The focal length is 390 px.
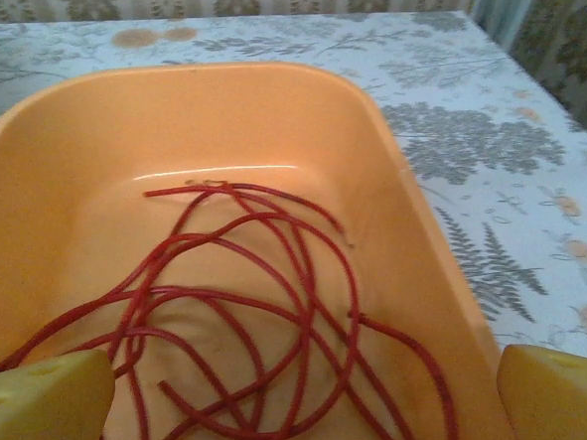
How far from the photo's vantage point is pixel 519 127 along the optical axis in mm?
280

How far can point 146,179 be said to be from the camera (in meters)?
0.220

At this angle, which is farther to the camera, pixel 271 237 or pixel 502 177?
pixel 502 177

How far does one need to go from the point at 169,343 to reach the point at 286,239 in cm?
7.3

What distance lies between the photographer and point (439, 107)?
0.294 metres

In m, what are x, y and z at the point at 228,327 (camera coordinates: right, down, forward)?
(-0.028, 0.047, 0.171)

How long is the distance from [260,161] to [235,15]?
251mm

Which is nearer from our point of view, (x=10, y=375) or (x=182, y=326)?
(x=10, y=375)

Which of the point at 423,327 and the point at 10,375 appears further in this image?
the point at 423,327

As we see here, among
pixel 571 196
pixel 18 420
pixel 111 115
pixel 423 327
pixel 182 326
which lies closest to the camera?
pixel 18 420

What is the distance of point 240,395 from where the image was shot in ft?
0.493

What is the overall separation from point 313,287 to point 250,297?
30mm

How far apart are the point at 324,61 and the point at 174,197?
0.638 feet

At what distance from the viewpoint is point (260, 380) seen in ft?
0.503

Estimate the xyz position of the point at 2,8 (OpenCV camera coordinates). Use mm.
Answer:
(-276, -200, 369)

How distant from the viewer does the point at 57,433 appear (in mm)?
75

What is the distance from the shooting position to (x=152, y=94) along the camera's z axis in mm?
191

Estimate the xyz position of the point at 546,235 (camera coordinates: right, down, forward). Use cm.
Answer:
(14.3, 0.9, 21.4)

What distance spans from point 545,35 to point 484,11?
7.3cm

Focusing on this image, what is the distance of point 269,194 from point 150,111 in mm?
76

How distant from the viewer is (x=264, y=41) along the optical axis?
0.356 m

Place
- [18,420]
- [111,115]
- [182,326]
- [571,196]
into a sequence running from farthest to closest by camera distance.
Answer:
[571,196] → [111,115] → [182,326] → [18,420]

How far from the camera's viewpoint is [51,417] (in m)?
0.073
